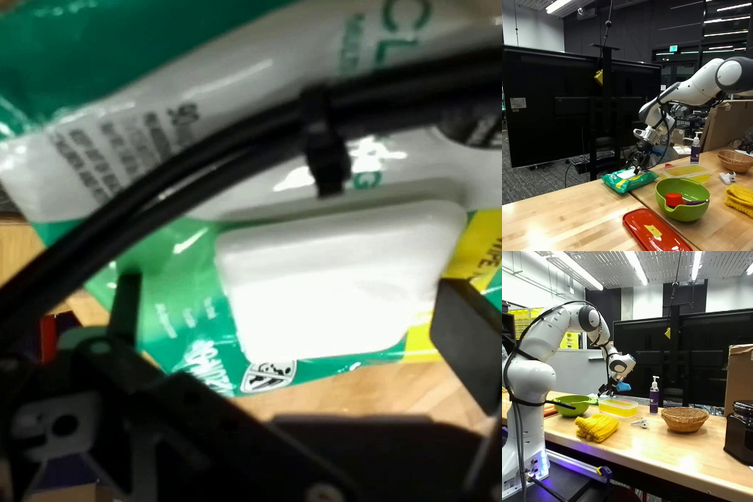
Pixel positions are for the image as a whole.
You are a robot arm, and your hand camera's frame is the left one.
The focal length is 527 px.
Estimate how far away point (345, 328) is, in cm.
17.0
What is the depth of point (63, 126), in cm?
9.8
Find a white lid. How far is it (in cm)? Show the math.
Location: (338, 280)
Edge pixels: (228, 301), (444, 269)
Size in the image = √((444 − 228)² + (301 − 269)²) = 218 px
Real size ≈ 5.9 cm
Depth = focal length × real size / size in the image = 527 × 5.9 / 218 = 14.3 cm
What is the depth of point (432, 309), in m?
0.165
